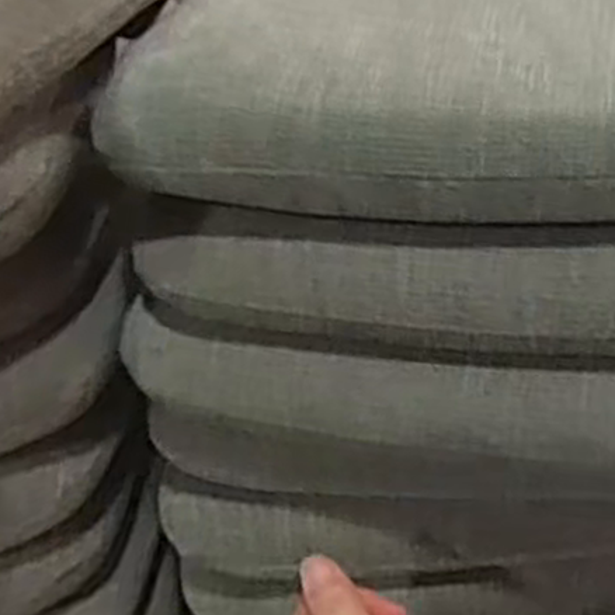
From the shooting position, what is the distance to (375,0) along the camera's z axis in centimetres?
57.3

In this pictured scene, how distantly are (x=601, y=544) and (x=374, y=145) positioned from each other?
0.299 m

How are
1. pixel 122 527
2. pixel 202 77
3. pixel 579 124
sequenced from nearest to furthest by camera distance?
1. pixel 579 124
2. pixel 202 77
3. pixel 122 527

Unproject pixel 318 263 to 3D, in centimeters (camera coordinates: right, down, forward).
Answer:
(0.6, -2.2, 51.8)

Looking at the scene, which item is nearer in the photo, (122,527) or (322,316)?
(322,316)

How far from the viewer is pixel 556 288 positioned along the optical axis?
0.483 m

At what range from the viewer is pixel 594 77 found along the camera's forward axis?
18.41 inches

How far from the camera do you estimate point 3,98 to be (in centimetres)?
49.5

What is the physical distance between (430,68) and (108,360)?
0.817 feet

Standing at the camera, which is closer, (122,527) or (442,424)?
(442,424)

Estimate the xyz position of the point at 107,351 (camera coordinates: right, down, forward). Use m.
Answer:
(-0.108, 0.023, 0.614)

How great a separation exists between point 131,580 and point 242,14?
0.369m

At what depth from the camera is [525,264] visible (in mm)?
486

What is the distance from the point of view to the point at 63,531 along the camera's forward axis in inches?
26.01

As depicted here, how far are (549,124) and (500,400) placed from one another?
0.462 feet

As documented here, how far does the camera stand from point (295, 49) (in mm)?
524

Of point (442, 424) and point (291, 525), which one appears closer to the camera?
point (442, 424)

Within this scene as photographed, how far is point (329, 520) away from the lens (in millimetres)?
633

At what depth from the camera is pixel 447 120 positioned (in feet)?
1.528

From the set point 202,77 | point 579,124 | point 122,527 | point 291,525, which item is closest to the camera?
point 579,124

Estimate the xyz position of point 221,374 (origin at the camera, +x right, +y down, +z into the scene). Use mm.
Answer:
(-43, 33, 566)

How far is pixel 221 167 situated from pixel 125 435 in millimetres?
239

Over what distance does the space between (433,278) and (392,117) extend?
0.080m
